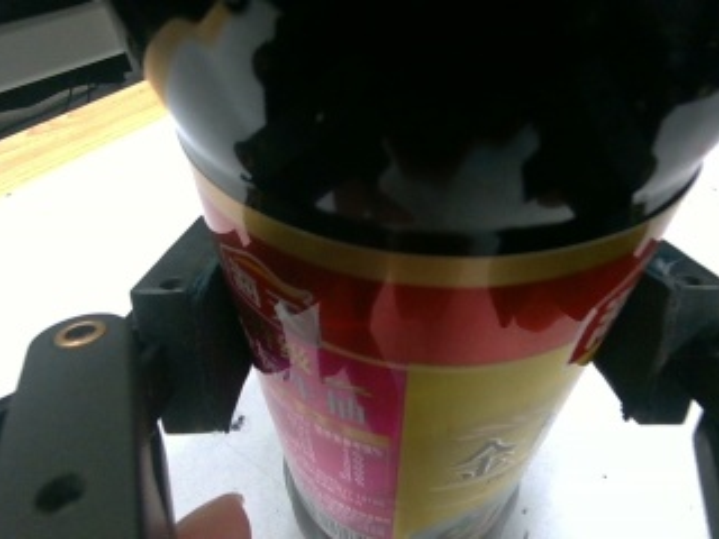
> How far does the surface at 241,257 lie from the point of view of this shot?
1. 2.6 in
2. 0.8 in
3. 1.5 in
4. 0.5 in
1.
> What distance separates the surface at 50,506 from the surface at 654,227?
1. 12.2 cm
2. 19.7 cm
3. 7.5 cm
3.
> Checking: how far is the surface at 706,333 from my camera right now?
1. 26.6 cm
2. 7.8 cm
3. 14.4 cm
2.
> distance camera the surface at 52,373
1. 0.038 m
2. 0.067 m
2.
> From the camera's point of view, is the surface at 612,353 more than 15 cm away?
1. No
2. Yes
1.
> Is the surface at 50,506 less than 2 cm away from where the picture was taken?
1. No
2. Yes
1.
